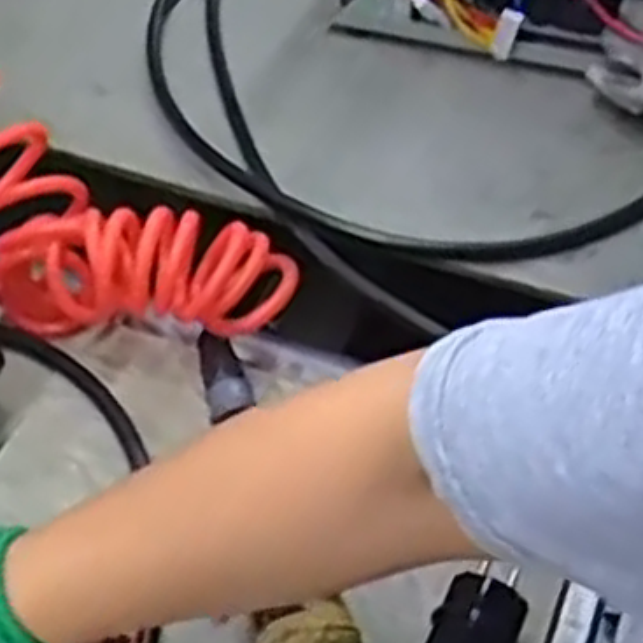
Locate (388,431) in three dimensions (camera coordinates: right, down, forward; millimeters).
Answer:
(23, 38, 412)

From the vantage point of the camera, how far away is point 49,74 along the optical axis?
83.8cm

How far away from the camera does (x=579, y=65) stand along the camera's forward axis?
0.776m

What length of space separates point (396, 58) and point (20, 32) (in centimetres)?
28.8

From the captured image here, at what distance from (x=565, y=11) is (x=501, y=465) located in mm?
469

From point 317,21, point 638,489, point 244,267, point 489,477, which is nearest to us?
point 638,489

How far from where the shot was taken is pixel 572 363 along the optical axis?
35.3 cm

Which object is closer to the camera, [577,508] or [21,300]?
[577,508]

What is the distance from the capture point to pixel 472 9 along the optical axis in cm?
78.9

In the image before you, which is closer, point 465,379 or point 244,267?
point 465,379

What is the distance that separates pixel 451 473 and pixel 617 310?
0.086 meters

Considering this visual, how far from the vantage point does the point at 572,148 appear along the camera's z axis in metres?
0.751

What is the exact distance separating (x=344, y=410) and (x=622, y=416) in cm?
11.2

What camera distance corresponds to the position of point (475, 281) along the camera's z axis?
684 millimetres

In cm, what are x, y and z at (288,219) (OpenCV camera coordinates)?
(-2.0, -6.2, 71.1)

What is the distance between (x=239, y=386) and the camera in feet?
2.002

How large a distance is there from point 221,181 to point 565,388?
0.417 meters

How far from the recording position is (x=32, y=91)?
2.731ft

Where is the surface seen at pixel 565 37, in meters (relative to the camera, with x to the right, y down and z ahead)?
(0.165, -0.192, 0.772)

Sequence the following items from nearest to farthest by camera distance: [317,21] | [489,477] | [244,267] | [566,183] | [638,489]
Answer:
1. [638,489]
2. [489,477]
3. [244,267]
4. [566,183]
5. [317,21]

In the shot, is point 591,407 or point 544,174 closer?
point 591,407

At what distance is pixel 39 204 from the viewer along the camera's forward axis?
659 millimetres

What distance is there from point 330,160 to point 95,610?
41.0 cm
